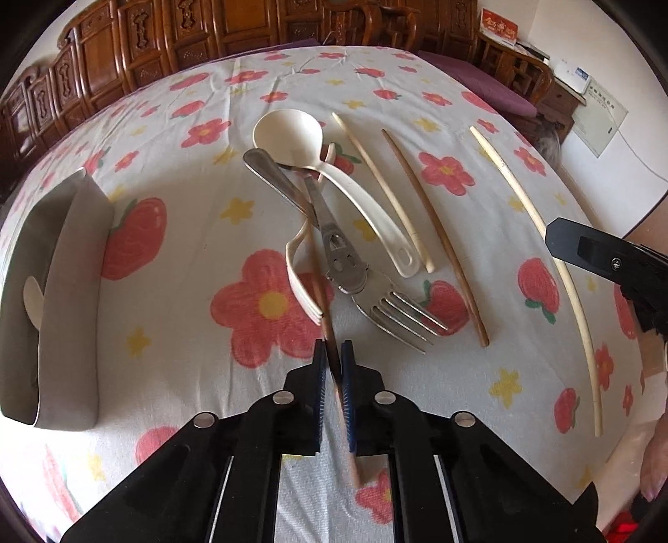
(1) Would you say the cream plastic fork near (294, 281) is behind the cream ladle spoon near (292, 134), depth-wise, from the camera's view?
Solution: no
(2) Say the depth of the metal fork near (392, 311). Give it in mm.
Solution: Approximately 140 mm.
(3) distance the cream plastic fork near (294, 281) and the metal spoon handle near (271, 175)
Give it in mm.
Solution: I'd say 80 mm.
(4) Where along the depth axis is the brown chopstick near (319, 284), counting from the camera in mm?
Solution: That's 144 mm.
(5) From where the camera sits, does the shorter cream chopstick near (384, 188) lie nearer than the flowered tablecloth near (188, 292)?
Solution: no
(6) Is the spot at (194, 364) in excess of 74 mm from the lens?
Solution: yes
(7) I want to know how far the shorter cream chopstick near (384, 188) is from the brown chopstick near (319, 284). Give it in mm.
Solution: Around 92 mm.
